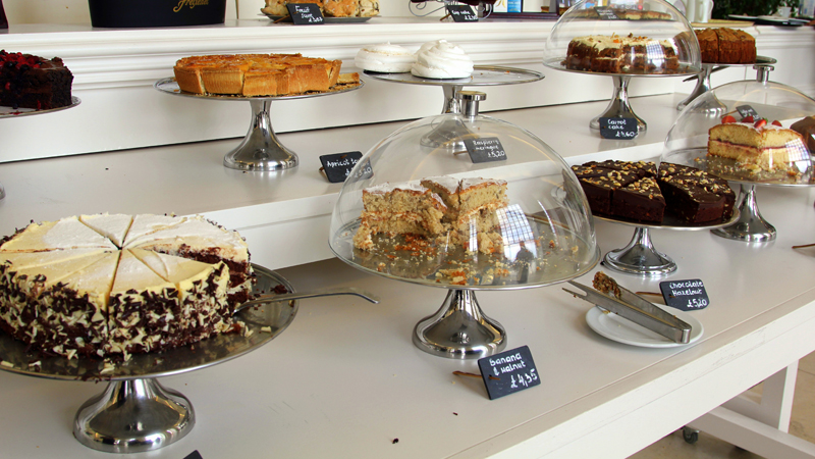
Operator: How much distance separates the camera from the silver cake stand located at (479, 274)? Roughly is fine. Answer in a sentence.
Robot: The camera's distance to the silver cake stand located at (479, 274) comes out to 111 cm.
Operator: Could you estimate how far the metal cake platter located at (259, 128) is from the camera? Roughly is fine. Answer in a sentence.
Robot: Seen from the camera, the metal cake platter located at (259, 128) lies at a depth of 151 cm.
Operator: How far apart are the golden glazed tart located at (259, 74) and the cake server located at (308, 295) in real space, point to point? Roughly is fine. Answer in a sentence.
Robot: The distance from the golden glazed tart located at (259, 74) to the cake server located at (308, 295) is 48 cm.
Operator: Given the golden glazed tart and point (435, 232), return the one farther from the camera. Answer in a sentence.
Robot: Checking the golden glazed tart against point (435, 232), the farther from the camera turns out to be the golden glazed tart.
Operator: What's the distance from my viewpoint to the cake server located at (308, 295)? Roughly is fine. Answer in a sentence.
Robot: Relative to the camera, the cake server located at (308, 295) sits at a depth of 101 cm.
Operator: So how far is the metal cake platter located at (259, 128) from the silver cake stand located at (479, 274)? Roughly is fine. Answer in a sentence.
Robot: The actual distance between the metal cake platter located at (259, 128) and the silver cake stand located at (479, 274) is close to 55 cm.
